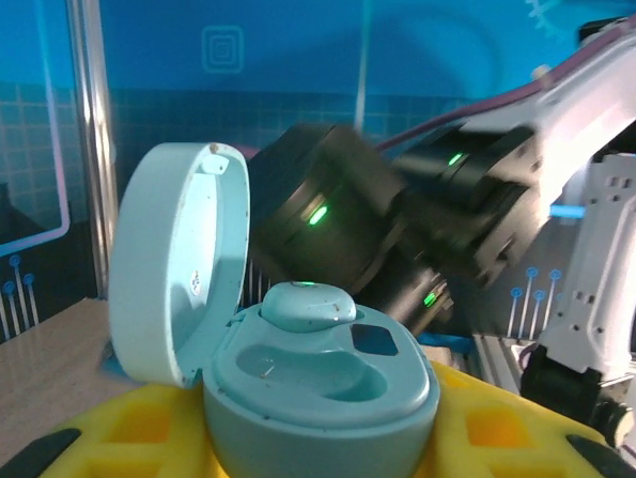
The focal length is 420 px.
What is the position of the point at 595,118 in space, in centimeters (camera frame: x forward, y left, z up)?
(26.3, -17.7, 7.7)

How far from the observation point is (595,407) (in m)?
0.364

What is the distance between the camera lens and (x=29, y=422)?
0.492m

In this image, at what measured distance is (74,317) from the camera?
2.460 ft

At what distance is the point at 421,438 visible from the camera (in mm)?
65

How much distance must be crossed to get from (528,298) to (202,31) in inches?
28.72

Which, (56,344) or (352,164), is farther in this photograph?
(56,344)

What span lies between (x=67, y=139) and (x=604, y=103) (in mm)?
804

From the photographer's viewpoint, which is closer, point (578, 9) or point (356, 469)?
point (356, 469)

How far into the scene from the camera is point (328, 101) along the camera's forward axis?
70.0 centimetres

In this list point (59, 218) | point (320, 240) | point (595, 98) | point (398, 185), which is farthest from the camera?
point (59, 218)

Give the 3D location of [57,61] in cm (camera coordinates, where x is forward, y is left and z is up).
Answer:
(70.6, 45.1, 30.7)

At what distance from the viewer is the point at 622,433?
0.373m

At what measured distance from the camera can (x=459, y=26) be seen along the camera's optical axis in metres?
0.631

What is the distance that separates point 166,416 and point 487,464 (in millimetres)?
51

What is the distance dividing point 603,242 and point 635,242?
0.022m

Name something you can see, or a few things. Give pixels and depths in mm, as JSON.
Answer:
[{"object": "pale blue charging case", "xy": [325, 418], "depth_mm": 60}]

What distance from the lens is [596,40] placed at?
1.010ft
